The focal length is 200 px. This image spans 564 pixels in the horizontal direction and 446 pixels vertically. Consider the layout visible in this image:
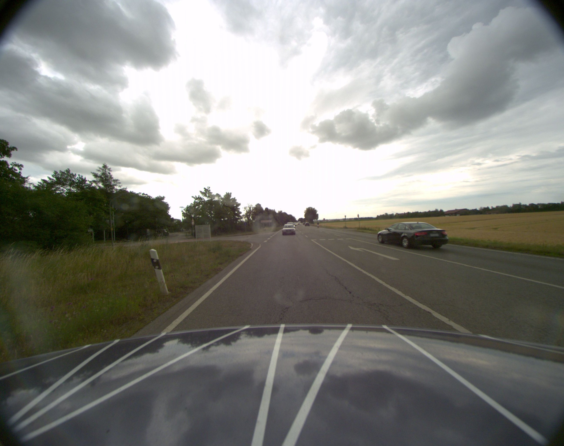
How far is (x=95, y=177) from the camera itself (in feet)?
126

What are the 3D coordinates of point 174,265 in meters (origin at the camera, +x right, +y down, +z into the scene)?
(-4.86, 1.82, 8.88)

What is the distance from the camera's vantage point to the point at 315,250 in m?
11.6

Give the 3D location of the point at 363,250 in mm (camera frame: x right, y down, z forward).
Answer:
(4614, 1444, 11297)

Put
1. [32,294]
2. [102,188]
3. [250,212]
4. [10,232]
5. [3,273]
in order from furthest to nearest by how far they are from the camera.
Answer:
[250,212] > [102,188] > [10,232] > [3,273] > [32,294]

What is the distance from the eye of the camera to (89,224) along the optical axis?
1262 cm

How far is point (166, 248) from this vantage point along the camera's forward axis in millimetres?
11871

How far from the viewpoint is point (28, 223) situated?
32.8 ft

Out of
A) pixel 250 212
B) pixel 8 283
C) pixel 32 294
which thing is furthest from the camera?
pixel 250 212

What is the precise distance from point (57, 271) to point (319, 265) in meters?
8.91

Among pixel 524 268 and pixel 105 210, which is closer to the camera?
pixel 524 268

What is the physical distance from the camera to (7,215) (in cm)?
851

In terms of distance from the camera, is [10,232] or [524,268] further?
[10,232]

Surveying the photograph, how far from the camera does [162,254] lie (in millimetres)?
10341

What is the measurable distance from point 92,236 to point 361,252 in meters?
17.1

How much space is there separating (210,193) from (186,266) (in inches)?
1307

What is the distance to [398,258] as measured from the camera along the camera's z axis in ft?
28.6

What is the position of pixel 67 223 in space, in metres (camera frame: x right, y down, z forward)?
(-12.16, -0.12, 11.15)

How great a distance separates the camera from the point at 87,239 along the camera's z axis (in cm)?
1276

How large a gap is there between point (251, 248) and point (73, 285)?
8.85m

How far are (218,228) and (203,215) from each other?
5.08 meters

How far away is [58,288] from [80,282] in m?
0.66

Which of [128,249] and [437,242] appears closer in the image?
[437,242]
